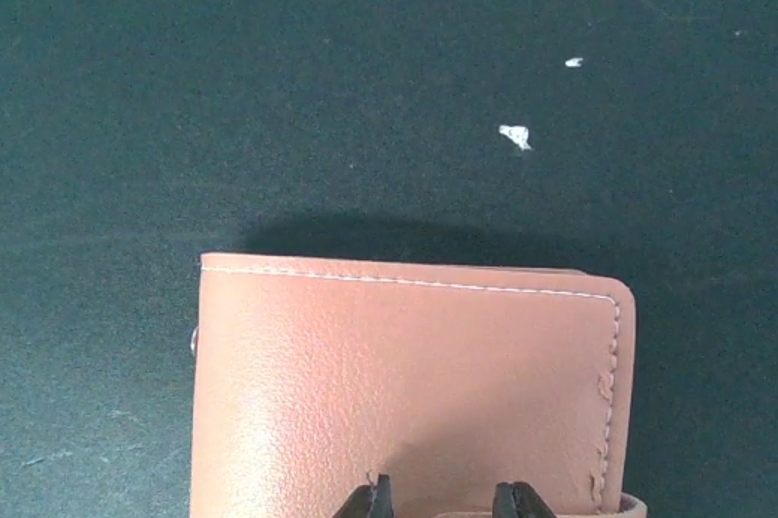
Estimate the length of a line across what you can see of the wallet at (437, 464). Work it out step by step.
Physical size ~ 7.6 cm
Edge pixels: (192, 458), (621, 469)
Size in pixels = sqrt((621 - 192)**2 + (469 - 458)**2) = 429 px
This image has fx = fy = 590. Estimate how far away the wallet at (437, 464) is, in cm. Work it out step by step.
Distance = focal length * physical size / size in pixels = 590 * 7.6 / 429 = 10.5 cm
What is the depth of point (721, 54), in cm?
11.2
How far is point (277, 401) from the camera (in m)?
0.100
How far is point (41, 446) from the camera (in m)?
0.120
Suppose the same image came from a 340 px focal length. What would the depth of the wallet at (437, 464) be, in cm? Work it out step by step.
Distance = focal length * physical size / size in pixels = 340 * 7.6 / 429 = 6.0 cm
